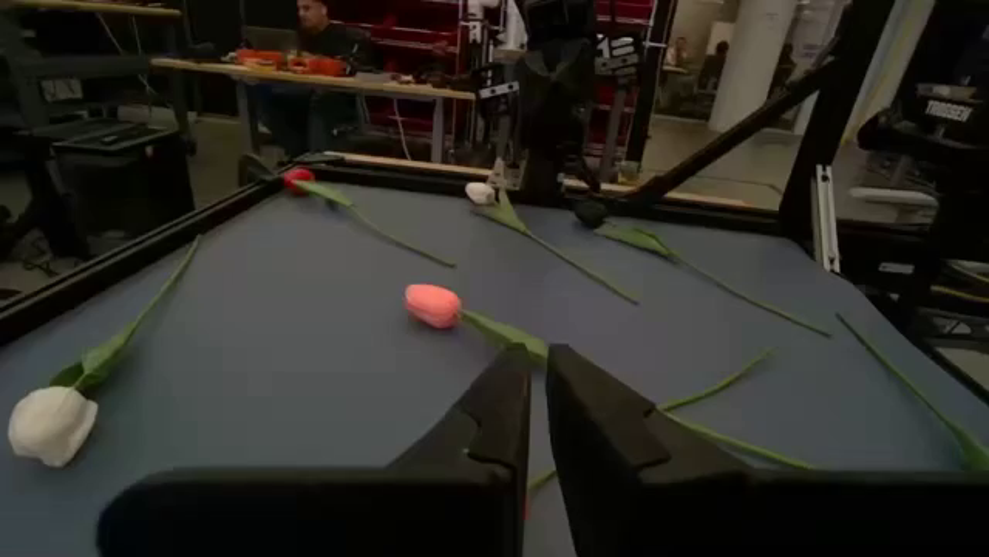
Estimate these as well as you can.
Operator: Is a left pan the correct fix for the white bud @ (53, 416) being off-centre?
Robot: yes
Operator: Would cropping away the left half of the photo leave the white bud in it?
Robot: no
